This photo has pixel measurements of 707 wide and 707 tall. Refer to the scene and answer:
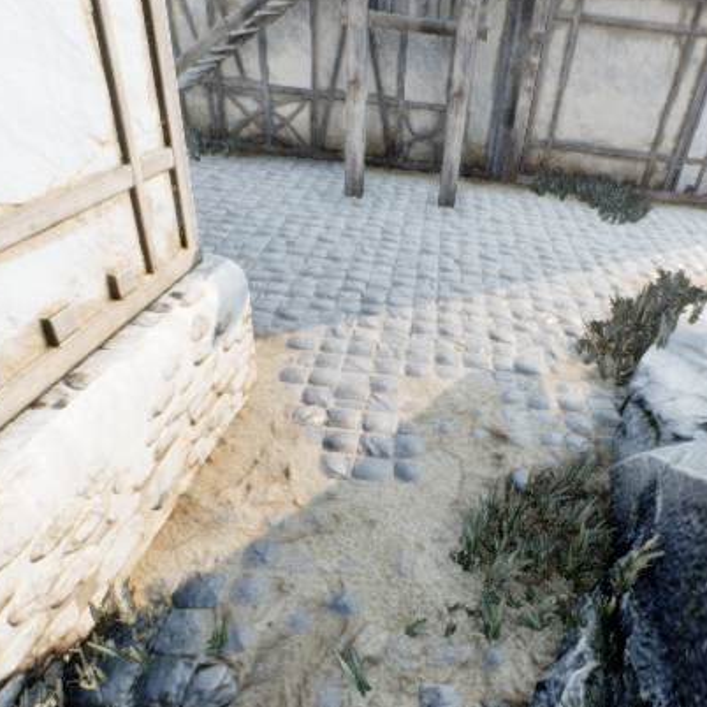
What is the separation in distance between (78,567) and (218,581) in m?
0.67

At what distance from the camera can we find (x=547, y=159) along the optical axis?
31.7 feet

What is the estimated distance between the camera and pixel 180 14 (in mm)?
9626

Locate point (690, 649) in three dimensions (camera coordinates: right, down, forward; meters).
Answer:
(1.38, 1.21, 2.04)

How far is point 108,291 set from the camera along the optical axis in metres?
3.05

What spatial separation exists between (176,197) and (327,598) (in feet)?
7.98

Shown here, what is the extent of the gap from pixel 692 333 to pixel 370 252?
365 cm

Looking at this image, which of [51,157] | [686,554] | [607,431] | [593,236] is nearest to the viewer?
[686,554]

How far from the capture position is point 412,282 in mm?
6197

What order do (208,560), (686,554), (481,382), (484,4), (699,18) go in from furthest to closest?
(699,18), (484,4), (481,382), (208,560), (686,554)

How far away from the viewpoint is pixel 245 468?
3654mm

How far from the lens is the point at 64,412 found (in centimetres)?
251

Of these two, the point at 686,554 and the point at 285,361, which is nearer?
the point at 686,554

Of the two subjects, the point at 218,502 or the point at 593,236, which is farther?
the point at 593,236

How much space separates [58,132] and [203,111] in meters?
8.35

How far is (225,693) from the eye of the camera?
2421 mm

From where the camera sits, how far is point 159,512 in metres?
3.20

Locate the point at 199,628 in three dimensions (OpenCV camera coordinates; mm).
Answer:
(-725, 1331, 2696)

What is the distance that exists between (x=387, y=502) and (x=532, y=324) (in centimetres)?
286

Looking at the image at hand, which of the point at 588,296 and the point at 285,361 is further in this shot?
the point at 588,296

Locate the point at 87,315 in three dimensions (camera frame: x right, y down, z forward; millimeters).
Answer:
(-1243, -158, 2908)

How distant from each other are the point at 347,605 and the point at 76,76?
269cm

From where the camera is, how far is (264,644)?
2616 millimetres
